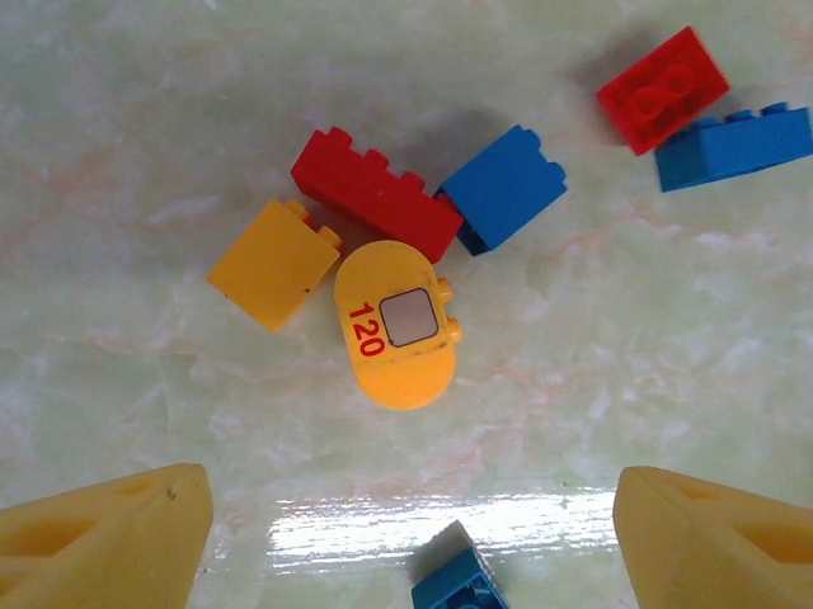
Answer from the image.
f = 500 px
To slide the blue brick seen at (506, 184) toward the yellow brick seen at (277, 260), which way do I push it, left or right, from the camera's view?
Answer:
Left.
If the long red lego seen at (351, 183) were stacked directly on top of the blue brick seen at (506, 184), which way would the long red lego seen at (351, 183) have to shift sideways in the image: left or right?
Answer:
Right.
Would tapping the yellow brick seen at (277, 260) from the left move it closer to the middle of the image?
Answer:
Yes.
